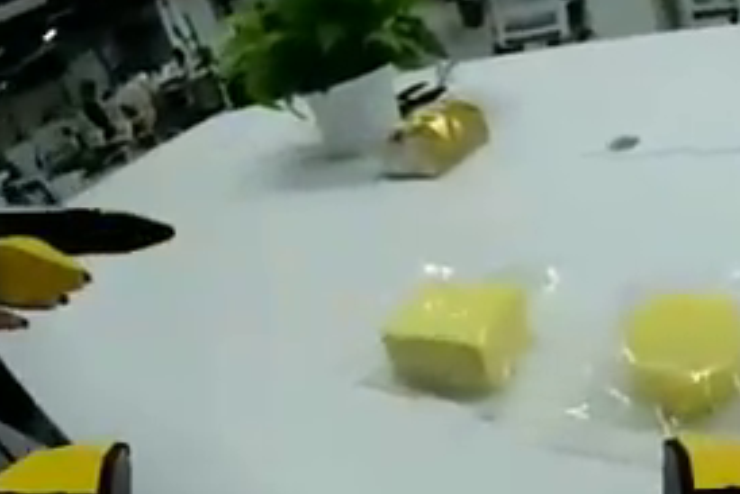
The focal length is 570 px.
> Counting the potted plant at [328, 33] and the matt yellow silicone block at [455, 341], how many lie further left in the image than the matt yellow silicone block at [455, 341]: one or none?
one
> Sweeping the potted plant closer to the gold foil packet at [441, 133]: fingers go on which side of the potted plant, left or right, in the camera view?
left
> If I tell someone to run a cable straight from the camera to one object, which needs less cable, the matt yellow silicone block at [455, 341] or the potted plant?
the matt yellow silicone block
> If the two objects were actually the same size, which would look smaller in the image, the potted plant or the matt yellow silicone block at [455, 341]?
the potted plant
